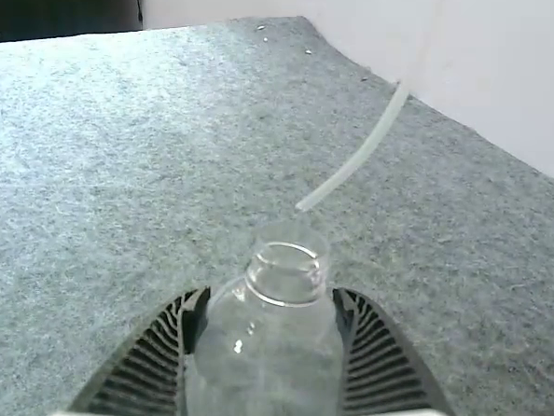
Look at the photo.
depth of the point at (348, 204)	317 millimetres
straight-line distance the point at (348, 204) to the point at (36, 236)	210 millimetres
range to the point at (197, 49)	461 millimetres
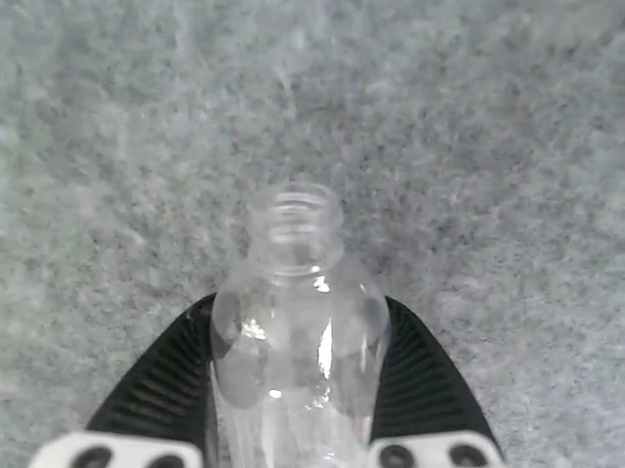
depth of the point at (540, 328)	136 millimetres
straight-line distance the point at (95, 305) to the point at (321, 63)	98 millimetres
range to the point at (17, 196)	121 millimetres
